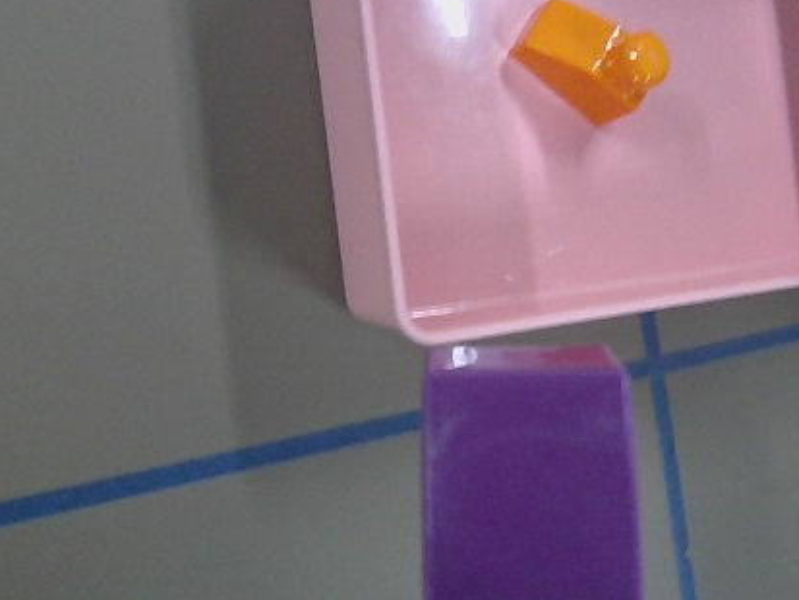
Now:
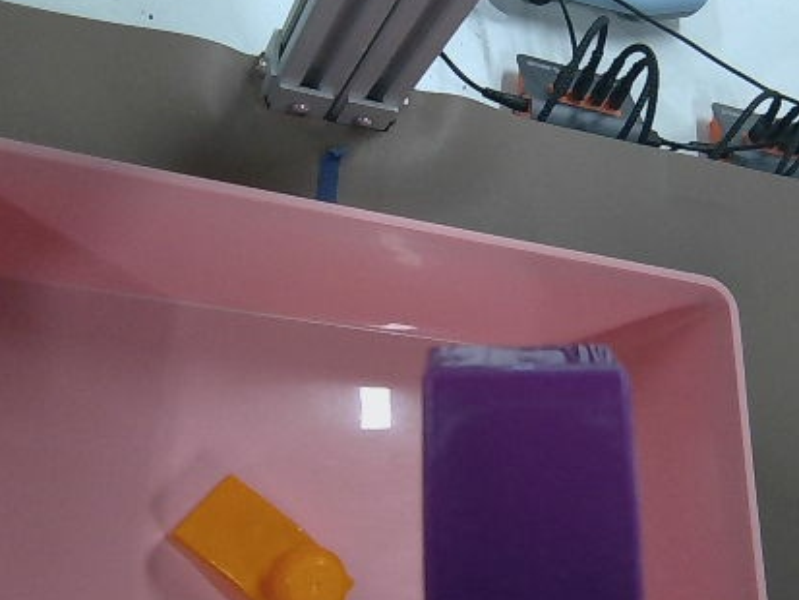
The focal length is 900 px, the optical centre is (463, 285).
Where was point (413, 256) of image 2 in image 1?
out of view
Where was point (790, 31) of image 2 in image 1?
out of view
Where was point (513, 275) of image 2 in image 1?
out of view
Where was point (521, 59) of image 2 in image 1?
out of view
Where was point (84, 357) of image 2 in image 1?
out of view
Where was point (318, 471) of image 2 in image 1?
out of view
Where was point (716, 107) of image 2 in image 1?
out of view
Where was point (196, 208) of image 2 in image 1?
out of view
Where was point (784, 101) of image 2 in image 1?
out of view
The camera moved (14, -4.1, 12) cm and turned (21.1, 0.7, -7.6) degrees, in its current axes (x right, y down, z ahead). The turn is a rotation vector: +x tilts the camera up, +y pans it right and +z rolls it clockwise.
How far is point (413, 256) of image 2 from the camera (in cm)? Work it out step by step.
Match in image 1: out of view, so can't triangulate
Estimated depth: about 35.7 cm
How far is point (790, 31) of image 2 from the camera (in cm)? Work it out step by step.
Match in image 1: out of view, so can't triangulate
Estimated depth: about 82.1 cm
